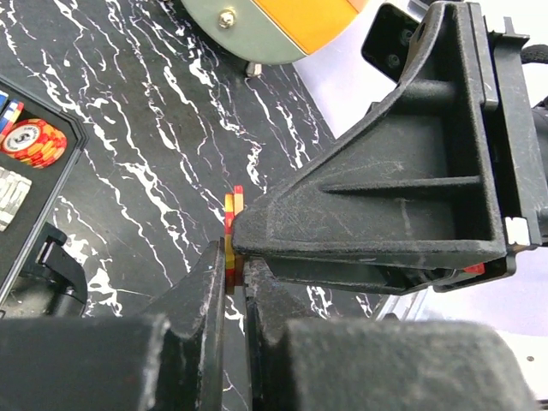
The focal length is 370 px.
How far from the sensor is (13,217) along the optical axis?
22.2cm

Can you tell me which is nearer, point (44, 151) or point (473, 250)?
point (473, 250)

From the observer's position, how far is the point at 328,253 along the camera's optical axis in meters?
0.121

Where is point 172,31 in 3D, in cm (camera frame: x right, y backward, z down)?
(-13.3, -47.3, -22.7)

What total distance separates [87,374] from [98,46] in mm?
433

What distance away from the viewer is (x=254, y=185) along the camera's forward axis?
0.477 metres

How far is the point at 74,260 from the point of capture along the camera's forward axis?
261 millimetres

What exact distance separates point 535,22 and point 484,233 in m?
0.552

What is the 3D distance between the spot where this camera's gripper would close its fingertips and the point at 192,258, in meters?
0.234

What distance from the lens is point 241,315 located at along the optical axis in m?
0.388

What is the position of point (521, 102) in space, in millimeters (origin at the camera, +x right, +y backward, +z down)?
(86, -137, -36)

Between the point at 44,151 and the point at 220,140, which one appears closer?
the point at 44,151

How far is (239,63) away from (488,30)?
45.3 cm

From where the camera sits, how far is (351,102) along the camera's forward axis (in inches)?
27.18

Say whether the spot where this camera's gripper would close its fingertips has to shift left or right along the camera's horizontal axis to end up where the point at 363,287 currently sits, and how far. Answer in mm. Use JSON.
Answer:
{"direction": "right", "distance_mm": 55}

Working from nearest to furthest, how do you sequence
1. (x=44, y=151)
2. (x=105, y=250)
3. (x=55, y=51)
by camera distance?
(x=44, y=151) < (x=105, y=250) < (x=55, y=51)

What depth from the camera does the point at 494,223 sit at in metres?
0.114

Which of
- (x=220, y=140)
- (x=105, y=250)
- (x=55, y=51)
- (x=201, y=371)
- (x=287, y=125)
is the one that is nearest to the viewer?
(x=201, y=371)

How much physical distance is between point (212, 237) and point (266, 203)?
0.283 meters

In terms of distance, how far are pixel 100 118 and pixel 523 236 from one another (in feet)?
1.156

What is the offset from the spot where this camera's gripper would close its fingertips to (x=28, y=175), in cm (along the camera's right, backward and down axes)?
(-15.1, -8.9, -4.0)

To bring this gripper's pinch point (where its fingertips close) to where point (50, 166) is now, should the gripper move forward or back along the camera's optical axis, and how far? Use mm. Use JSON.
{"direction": "forward", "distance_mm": 103}

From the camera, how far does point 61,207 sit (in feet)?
0.967

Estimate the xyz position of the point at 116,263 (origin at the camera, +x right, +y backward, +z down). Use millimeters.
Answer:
(-138, -312, 51)

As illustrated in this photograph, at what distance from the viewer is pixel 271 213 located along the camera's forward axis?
0.405 ft

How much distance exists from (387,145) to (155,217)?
0.894 feet

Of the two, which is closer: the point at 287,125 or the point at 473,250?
the point at 473,250
